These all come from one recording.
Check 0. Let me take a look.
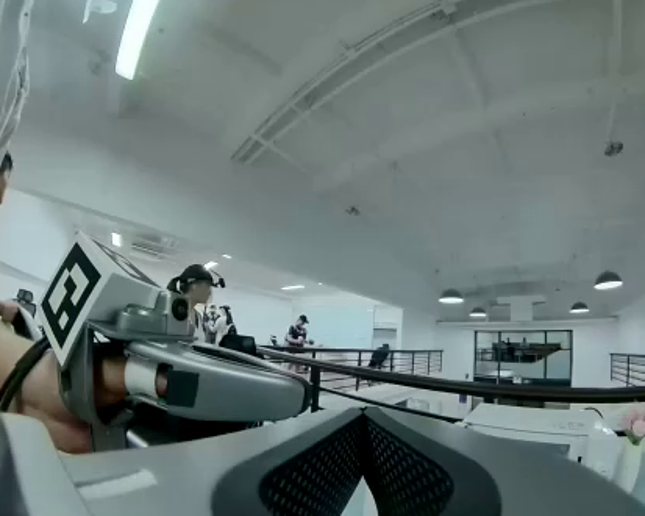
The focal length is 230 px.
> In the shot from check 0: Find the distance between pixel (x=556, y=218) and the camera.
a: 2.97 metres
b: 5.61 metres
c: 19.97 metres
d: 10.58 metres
a: 2.97 metres
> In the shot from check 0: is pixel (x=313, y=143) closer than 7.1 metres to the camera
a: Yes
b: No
a: Yes
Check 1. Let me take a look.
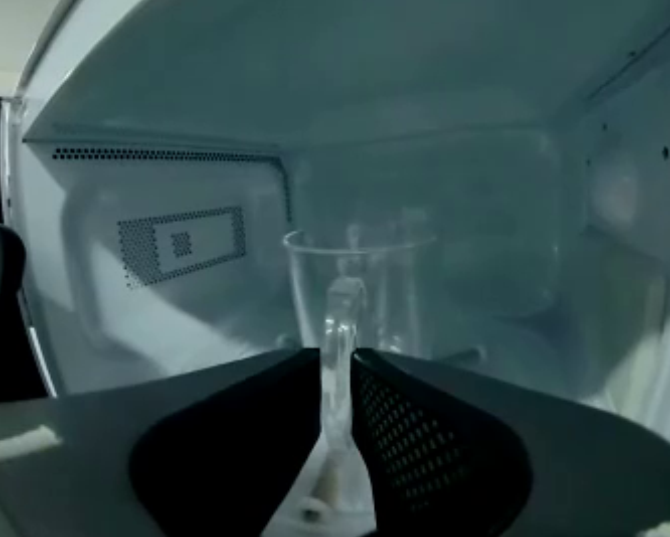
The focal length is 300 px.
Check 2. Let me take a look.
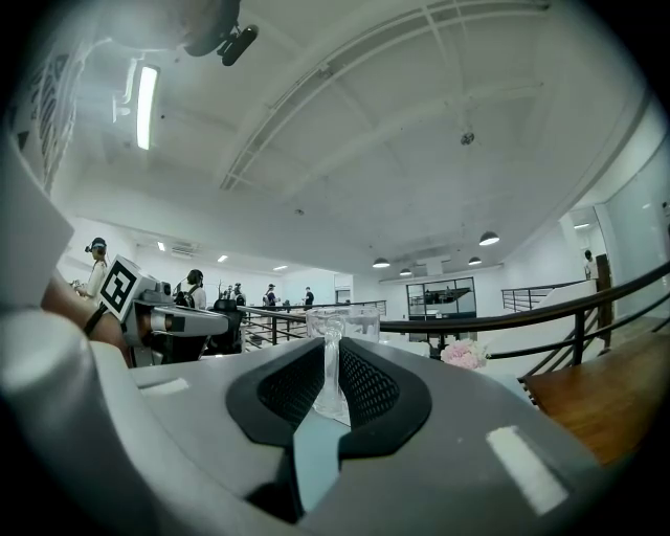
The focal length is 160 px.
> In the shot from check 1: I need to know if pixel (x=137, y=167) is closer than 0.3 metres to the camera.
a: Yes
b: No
a: Yes
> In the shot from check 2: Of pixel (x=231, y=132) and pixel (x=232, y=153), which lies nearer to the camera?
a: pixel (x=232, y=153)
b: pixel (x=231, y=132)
b: pixel (x=231, y=132)
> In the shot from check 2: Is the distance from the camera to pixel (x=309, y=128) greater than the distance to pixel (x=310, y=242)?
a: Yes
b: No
b: No
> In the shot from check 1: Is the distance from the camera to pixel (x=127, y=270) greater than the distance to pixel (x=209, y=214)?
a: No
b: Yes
a: No
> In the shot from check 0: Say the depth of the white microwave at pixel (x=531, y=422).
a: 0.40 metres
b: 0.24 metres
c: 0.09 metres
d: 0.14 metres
a: 0.40 metres
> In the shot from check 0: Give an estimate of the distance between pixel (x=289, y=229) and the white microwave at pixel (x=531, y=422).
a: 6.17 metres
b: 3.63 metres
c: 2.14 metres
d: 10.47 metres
b: 3.63 metres
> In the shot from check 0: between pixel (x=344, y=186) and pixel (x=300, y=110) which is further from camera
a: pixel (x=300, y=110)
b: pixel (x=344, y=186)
b: pixel (x=344, y=186)
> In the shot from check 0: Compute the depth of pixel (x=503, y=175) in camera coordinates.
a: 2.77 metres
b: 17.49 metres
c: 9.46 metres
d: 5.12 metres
a: 2.77 metres
